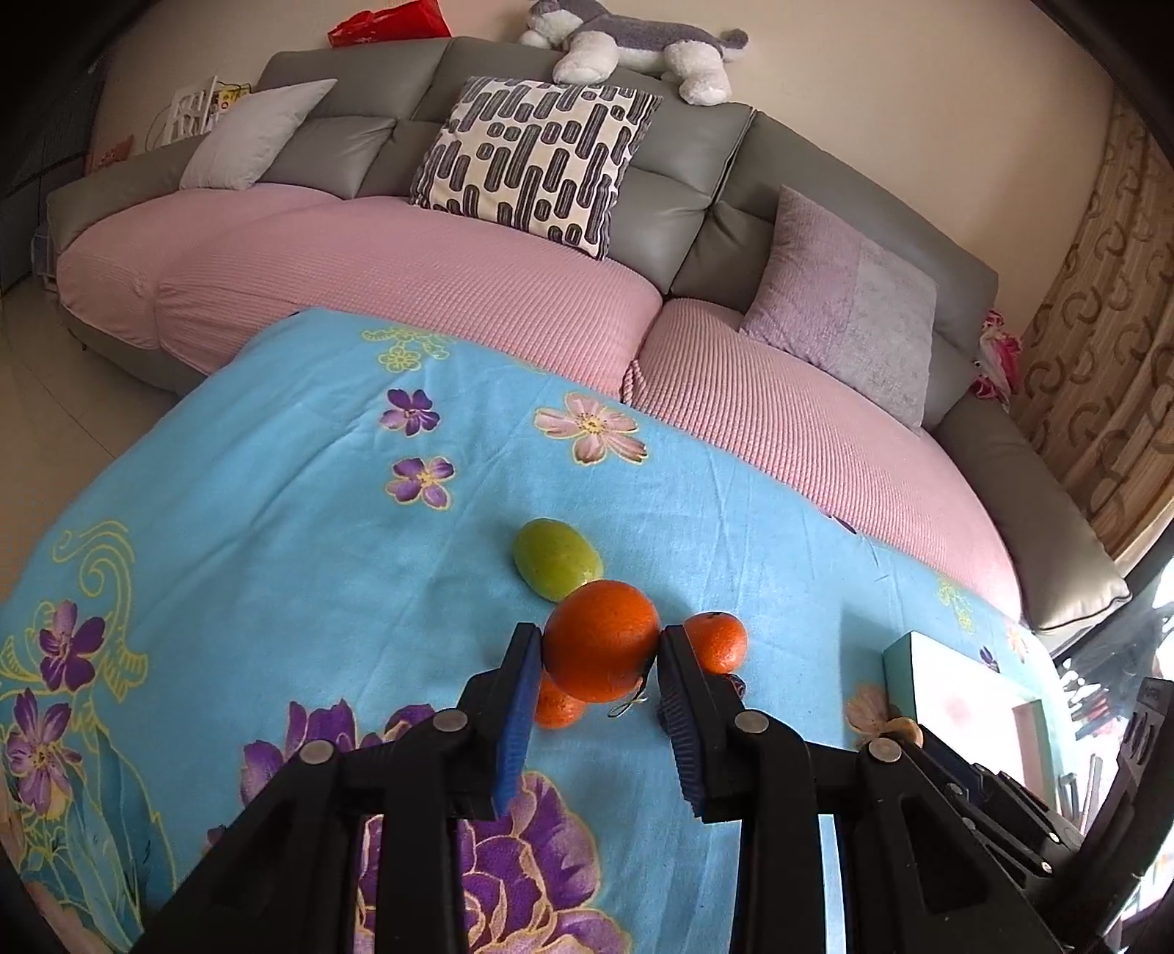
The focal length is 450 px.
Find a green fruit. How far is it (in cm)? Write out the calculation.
Pixel: (556, 561)
Edges: (521, 575), (584, 538)
Apparent size = sqrt((584 - 521)^2 + (575 - 538)^2) = 73 px
True size: about 3.7 cm
Distance = focal length * true size / apparent size = 450 * 3.7 / 73 = 22.8 cm
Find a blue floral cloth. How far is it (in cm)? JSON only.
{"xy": [291, 564], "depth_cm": 18.4}
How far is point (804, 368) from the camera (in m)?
0.638
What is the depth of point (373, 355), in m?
0.302
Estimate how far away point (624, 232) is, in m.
0.740
